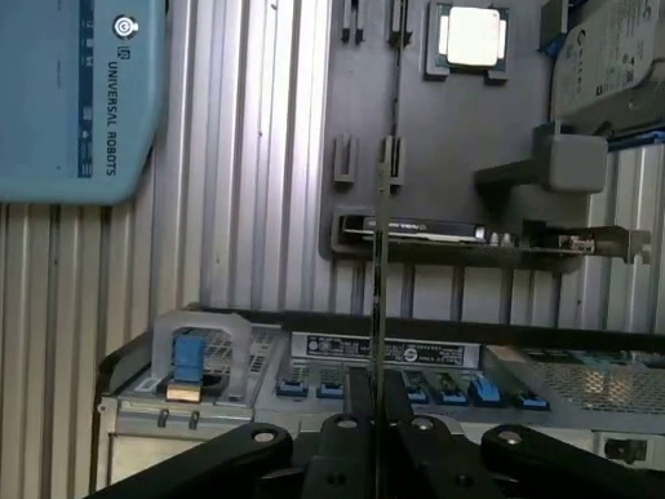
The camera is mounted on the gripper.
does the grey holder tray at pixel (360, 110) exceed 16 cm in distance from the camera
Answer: yes
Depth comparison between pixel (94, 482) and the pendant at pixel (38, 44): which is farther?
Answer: the pendant at pixel (38, 44)
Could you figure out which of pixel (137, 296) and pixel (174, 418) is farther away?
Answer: pixel (137, 296)
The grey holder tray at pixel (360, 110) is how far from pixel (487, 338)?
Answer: 19.8 cm
